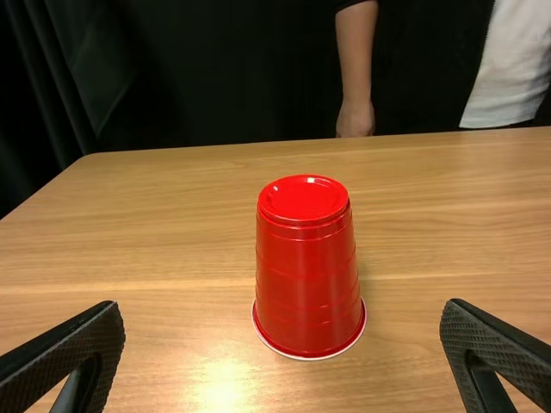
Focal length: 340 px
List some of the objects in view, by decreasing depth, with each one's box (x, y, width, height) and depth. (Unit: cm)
- black curtain: [0, 0, 340, 214]; 63.5 cm
- white cloth: [460, 0, 91, 128]; 59.3 cm
- red plastic cup: [252, 175, 115, 185]; 22.9 cm

